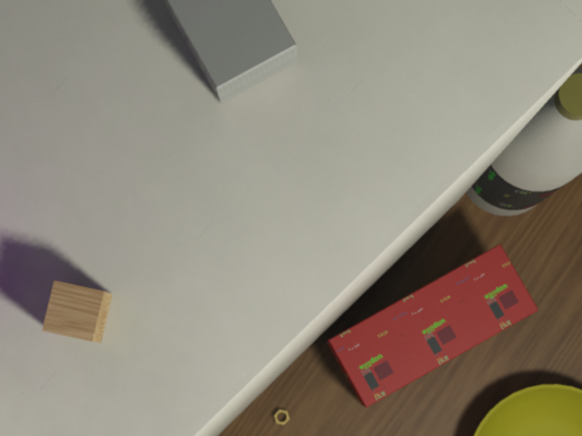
In camera coordinates, the bottle at (x=549, y=148) has a depth of 33.8 in.
Depth-wise, pixel (x=355, y=385) exceeds the cube at (x=77, y=312) by 19.1 in.
Along the camera's viewing axis, pixel (x=362, y=351) is 39.5 in out.
As far as I can tell, pixel (x=175, y=203) is 21.4 in from the camera.
